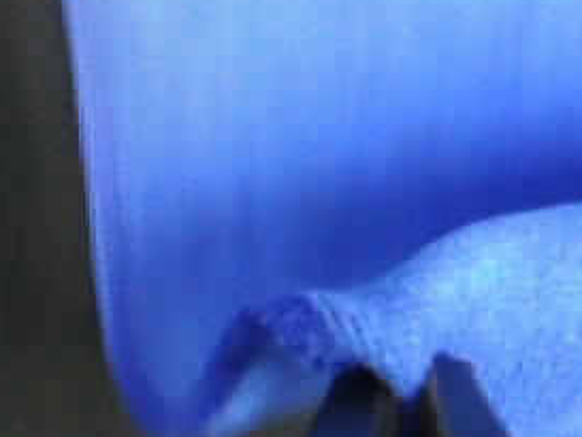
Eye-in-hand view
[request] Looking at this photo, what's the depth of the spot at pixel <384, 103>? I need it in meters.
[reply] 0.226 meters.
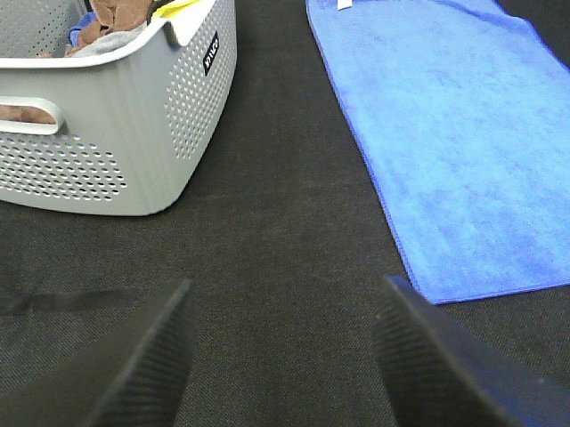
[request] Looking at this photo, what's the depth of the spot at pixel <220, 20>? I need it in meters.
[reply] 0.484 meters.
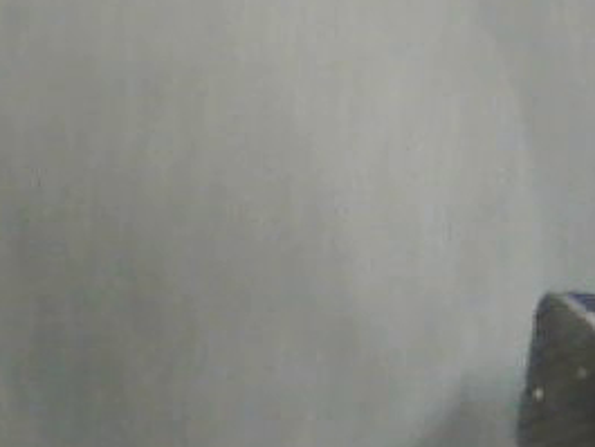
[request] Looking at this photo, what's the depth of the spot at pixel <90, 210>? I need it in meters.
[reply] 0.420 meters.
